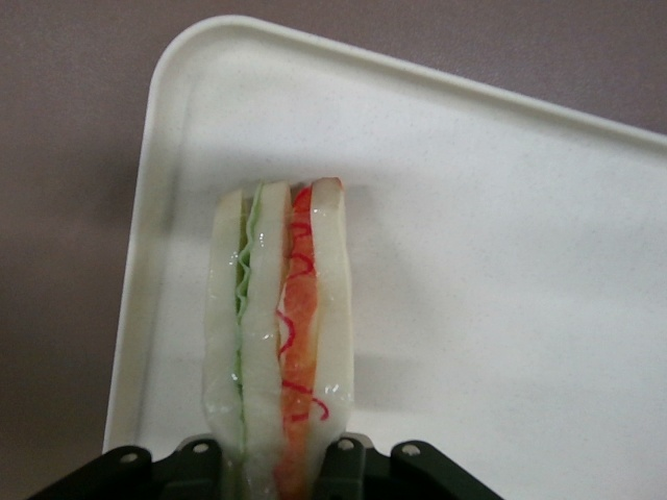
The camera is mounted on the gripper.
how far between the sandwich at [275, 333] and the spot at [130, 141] Approx. 11.1 cm
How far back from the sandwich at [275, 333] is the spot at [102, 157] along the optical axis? Approx. 4.8 cm
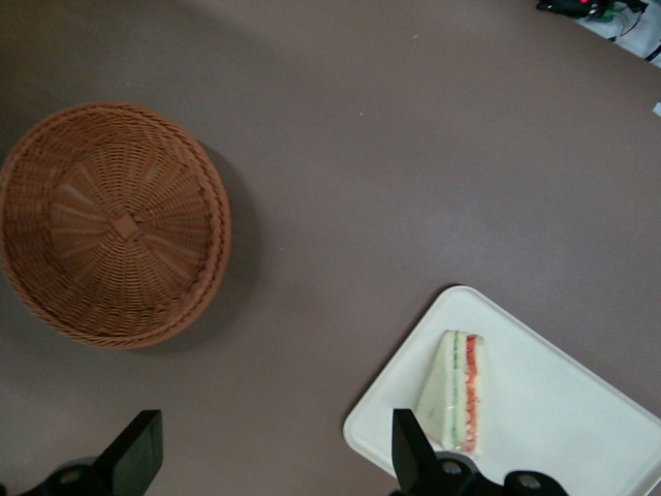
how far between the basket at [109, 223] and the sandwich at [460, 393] Approx. 47.6 cm
